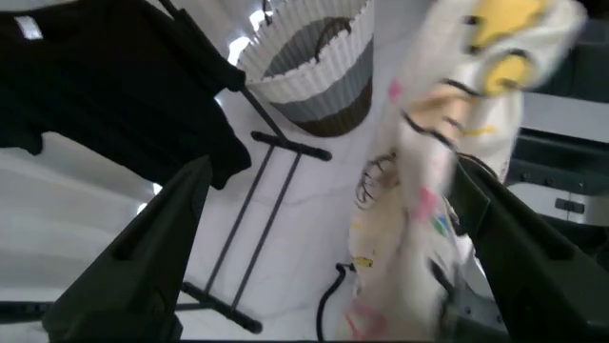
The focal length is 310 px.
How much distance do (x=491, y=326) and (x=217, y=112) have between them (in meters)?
0.67

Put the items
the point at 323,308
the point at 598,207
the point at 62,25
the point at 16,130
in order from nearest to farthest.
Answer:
the point at 598,207 < the point at 62,25 < the point at 16,130 < the point at 323,308

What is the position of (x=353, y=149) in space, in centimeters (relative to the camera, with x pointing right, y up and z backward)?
(20.7, 10.1, -127.1)

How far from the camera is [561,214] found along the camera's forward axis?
340mm

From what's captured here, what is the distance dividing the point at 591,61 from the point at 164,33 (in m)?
0.64

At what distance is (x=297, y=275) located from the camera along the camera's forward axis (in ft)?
3.80

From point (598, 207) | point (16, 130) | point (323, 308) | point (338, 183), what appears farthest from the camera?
point (338, 183)

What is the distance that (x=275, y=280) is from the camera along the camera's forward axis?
1174mm

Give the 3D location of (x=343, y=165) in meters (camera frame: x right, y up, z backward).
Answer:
(0.167, 0.034, -1.259)

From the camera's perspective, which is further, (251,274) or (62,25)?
(251,274)

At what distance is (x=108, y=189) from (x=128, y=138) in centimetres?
68.9

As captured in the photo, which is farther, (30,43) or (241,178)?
(241,178)

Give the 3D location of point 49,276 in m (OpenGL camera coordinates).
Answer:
(-0.964, -0.392, -1.160)

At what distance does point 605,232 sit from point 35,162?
1.40 meters

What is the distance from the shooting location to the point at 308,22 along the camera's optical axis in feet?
3.84

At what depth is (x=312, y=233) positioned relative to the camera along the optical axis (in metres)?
1.20

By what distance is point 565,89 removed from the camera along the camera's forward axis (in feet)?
1.23

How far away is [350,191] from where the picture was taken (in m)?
1.21

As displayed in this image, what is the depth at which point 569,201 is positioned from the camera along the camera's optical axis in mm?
342

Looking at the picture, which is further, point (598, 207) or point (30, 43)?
point (30, 43)

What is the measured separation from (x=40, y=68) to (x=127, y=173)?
867 mm

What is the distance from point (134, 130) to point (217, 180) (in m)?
0.30

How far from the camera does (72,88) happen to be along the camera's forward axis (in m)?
0.58
